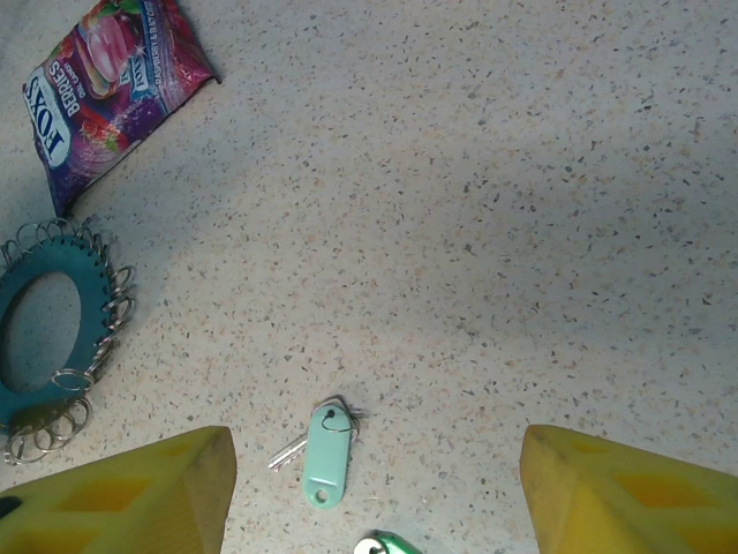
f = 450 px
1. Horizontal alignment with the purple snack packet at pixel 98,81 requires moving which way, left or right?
Left, that's it.
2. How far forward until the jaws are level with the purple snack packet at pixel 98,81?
Roughly 0.279 m ahead of the tips.
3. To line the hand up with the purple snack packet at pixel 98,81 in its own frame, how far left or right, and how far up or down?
Move the gripper 0.196 m to the left and 0.059 m up.
